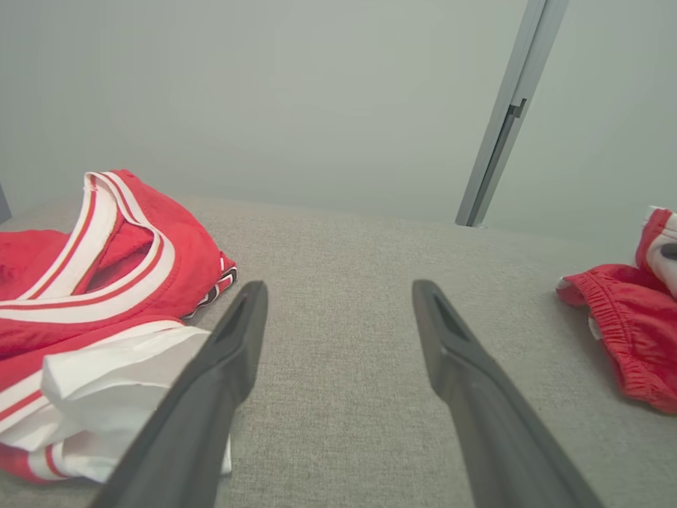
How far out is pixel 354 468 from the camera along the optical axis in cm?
19.1

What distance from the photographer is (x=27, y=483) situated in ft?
0.548

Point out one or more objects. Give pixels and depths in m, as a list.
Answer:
- shorts [676,347]: 0.232 m

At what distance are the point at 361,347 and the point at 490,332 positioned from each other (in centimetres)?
10.6

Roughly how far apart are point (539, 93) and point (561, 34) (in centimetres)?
10.1

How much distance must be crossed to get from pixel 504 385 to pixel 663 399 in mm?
253

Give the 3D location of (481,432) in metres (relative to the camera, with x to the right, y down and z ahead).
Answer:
(0.024, 0.030, 0.062)

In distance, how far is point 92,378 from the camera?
137mm

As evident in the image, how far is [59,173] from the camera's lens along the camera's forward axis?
2.334 feet

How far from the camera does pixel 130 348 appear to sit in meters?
0.154

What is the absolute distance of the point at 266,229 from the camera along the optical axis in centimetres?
38.9

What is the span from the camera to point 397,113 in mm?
668

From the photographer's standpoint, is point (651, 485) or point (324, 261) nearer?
point (651, 485)

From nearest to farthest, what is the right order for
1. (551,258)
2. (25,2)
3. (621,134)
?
(551,258), (25,2), (621,134)

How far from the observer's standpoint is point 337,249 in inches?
14.39

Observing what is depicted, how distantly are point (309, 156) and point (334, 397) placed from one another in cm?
55.9

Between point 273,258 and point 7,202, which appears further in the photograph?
point 7,202

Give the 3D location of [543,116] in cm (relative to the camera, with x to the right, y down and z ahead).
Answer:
(39.8, -26.6, 68.9)
